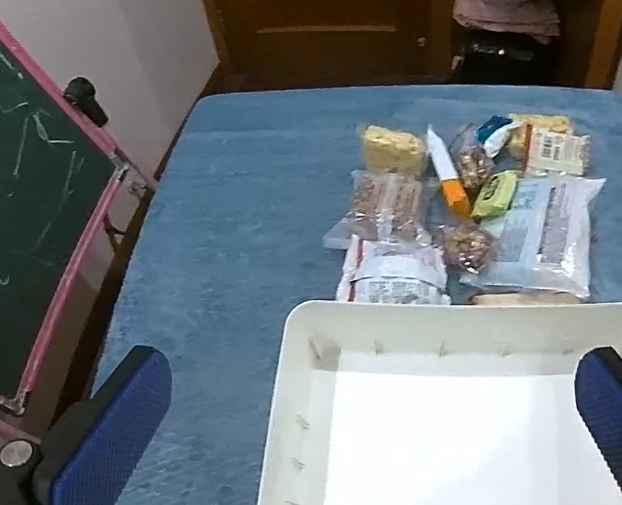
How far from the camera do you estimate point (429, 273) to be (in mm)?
438

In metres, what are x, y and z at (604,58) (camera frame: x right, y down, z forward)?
(0.631, -0.417, 0.853)

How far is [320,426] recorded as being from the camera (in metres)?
0.415

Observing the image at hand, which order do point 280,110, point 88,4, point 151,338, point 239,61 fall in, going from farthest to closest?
point 239,61 > point 88,4 > point 280,110 > point 151,338

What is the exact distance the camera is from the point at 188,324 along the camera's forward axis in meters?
0.497

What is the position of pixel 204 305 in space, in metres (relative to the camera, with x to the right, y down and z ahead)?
(-0.114, 0.057, 0.508)

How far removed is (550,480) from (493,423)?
7.5 centimetres

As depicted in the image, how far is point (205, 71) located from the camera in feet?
5.792

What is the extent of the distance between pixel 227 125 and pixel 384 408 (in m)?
0.447

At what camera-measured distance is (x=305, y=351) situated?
42.0 centimetres

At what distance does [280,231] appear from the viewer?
54.7cm

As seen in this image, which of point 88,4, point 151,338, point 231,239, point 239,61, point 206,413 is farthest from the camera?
point 239,61

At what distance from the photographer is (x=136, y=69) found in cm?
133.0

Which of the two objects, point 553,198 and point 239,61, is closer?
point 553,198

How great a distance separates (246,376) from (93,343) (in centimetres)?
96.8

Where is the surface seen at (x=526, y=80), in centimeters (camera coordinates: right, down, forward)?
(59.0, -47.5, 118.8)

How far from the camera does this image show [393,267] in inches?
16.98

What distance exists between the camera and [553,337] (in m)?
0.385

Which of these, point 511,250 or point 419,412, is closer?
point 419,412

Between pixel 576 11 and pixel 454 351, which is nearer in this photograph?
pixel 454 351

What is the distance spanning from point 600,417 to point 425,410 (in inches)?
13.12

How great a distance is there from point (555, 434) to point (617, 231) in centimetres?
24.8

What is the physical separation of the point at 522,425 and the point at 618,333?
12.0 centimetres
